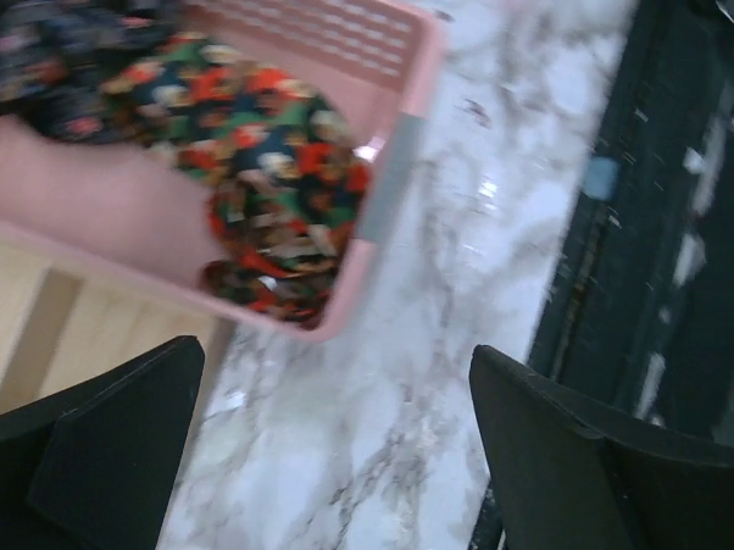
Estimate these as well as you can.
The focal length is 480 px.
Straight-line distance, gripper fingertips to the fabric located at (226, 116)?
Approximately 18.8 centimetres.
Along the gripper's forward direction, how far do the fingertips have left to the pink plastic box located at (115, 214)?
Close to 18.9 centimetres.
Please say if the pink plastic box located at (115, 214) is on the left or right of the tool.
Going by the photo, left.
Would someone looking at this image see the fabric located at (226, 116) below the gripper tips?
No.
